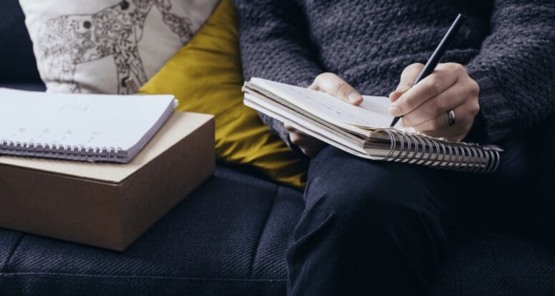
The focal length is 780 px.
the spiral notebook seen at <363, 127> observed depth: 24.4 inches.
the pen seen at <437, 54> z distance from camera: 26.7 inches.
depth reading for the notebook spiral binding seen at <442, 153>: 25.6 inches.
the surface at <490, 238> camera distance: 29.6 inches.
